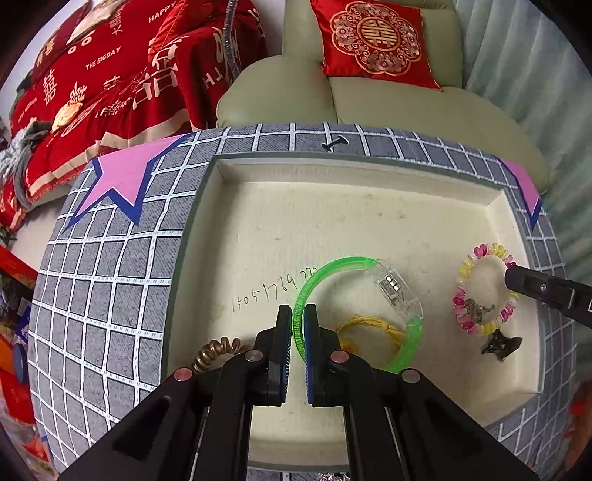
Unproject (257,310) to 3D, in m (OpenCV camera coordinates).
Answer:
(-0.027, 0.037, 0.144)

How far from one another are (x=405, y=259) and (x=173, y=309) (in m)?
0.162

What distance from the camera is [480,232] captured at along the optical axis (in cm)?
17.2

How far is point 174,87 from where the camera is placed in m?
0.433

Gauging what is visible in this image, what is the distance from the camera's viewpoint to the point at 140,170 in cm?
21.0

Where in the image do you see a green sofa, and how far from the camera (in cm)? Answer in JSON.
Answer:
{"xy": [370, 107], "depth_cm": 42.9}

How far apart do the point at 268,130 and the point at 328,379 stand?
24.4cm

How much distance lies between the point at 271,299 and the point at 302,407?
0.242 feet

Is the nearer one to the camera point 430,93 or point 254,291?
point 254,291

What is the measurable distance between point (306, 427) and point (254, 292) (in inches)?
3.82

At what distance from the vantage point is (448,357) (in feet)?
0.418

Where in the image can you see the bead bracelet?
[466, 268]

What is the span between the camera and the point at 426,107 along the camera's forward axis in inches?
17.53

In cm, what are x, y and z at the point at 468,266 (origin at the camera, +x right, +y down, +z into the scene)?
(12.0, 0.9, 12.9)

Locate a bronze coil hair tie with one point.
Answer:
(215,352)

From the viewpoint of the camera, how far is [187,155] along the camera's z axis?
0.215 metres

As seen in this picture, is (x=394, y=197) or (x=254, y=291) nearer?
(x=254, y=291)

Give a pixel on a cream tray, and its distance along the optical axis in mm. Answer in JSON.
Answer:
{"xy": [370, 207], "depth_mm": 178}

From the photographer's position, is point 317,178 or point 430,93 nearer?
point 317,178

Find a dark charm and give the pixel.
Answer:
(500, 346)

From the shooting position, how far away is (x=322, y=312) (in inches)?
5.64

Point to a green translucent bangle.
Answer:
[333,268]

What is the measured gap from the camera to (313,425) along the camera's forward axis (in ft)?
0.372
